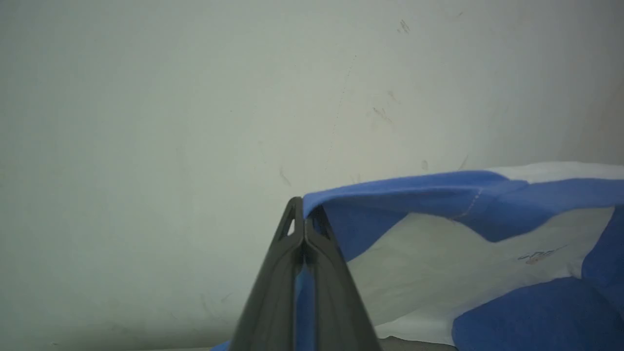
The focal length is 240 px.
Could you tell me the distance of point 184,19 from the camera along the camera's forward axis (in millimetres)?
237

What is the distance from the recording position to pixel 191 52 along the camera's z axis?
25.0 centimetres

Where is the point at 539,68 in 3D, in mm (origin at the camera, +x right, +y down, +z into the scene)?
(288, -128, 287)

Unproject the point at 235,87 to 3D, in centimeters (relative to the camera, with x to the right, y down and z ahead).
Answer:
(-8.4, -9.2, 26.8)

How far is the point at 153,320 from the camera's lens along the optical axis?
1.333ft

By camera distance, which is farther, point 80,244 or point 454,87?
point 80,244

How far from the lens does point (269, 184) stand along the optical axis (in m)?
0.320

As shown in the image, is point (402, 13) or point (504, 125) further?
point (504, 125)

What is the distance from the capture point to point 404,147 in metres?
0.314

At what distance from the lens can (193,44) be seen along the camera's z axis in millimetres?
247

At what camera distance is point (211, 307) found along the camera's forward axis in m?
0.405

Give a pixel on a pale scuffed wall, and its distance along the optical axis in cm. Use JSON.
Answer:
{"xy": [195, 97], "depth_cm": 26.8}

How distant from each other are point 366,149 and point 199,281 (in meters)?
0.329

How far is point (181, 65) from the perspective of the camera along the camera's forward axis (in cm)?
25.4

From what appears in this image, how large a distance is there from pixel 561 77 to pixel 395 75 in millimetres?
230

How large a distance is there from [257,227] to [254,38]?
0.242 meters

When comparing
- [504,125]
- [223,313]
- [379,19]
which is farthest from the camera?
[223,313]
